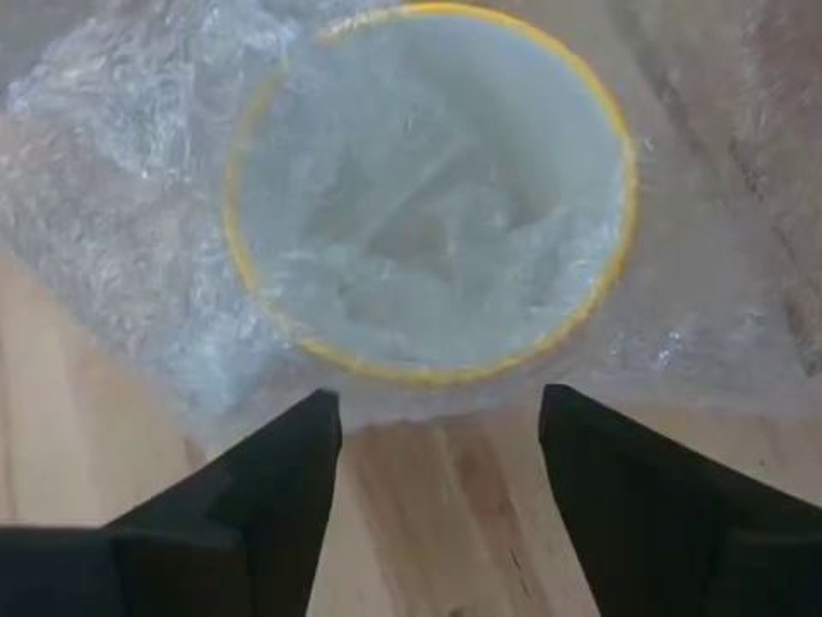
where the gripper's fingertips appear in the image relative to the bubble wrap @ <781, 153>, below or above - Below
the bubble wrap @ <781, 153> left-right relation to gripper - Right
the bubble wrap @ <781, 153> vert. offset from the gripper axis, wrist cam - 0.038 m up
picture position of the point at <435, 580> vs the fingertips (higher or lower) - Lower
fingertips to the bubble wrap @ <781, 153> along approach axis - 0.132 m
